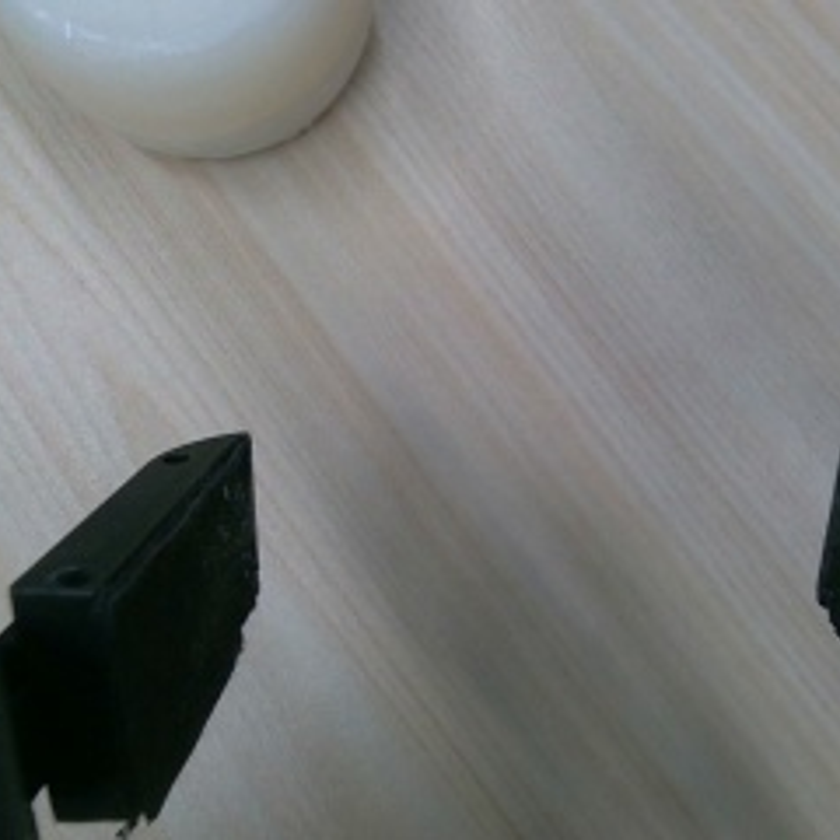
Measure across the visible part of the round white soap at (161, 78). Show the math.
Real size ≈ 5.0 cm
Endpoints: (43, 78), (348, 78)
Size in pixels = 348 - 43 = 305 px
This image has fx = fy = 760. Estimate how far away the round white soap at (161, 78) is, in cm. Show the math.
Depth = focal length * real size / size in pixels = 760 * 5.0 / 305 = 12.5 cm
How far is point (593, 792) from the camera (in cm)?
14.3
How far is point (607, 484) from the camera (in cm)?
14.8
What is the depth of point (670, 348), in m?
0.150
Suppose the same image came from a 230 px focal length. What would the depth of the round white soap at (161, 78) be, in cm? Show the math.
Depth = focal length * real size / size in pixels = 230 * 5.0 / 305 = 3.8 cm
